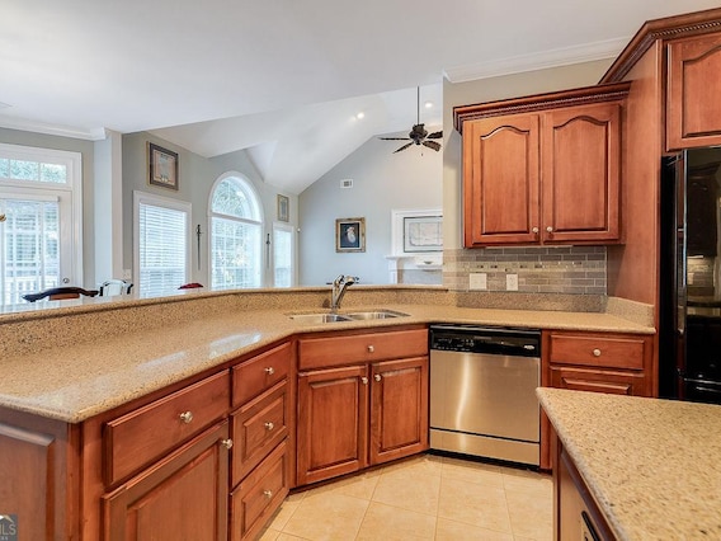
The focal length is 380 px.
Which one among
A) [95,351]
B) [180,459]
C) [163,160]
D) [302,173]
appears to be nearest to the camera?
[180,459]

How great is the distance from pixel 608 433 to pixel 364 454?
158 centimetres

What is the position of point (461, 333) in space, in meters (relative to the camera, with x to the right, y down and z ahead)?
(0.59, 0.37, 2.24)

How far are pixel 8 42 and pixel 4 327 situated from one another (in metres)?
2.42

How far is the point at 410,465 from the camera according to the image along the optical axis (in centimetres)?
228

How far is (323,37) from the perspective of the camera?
2.48 meters

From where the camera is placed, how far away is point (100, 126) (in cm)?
394

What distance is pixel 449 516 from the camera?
1843 mm

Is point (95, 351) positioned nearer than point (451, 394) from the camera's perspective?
Yes

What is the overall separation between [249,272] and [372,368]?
503 centimetres

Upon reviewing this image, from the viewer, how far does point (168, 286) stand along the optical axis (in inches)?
189

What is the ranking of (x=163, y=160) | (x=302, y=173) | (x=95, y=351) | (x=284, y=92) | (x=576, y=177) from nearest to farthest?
(x=95, y=351) → (x=576, y=177) → (x=284, y=92) → (x=163, y=160) → (x=302, y=173)

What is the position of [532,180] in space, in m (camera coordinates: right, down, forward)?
(1.10, -0.57, 2.47)

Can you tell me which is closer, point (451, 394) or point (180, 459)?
point (180, 459)

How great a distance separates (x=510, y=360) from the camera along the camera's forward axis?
7.11 ft

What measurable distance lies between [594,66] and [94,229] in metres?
4.94

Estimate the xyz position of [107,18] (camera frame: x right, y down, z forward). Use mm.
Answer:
(-1542, -1530, 2223)

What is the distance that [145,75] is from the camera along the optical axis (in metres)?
2.94

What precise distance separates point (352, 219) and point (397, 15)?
571 cm

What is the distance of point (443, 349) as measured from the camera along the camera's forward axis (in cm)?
227

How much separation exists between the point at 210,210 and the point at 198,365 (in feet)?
15.7

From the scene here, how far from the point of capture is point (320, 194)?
816 cm

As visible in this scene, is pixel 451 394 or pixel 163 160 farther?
pixel 163 160
